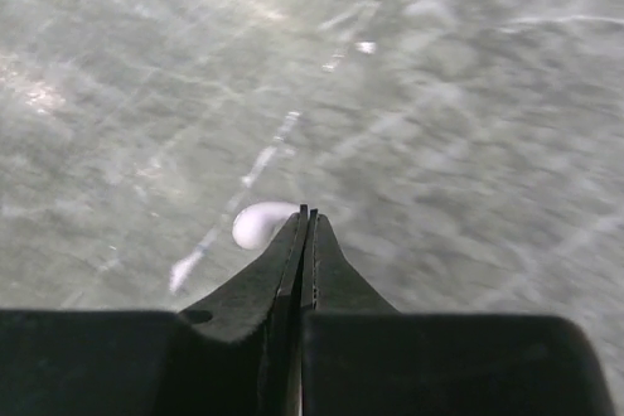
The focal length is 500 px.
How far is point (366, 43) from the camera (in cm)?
23.5
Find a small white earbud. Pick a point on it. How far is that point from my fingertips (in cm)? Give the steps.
Where the fingertips would meet: pixel (309, 227), depth: about 14.9 cm
Small white earbud: pixel (256, 226), depth: about 23.9 cm
Ahead = object depth - fingertip depth = 23.9 - 14.9 = 9.0 cm
Right of the fingertips: about -2.9 cm
Down from the fingertips: about 1.0 cm
Total distance = sqrt(ahead^2 + right^2 + down^2) = sqrt(9.0^2 + (-2.9)^2 + 1.0^2) = 9.5 cm
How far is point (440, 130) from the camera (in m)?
0.242
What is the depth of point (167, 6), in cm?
22.8
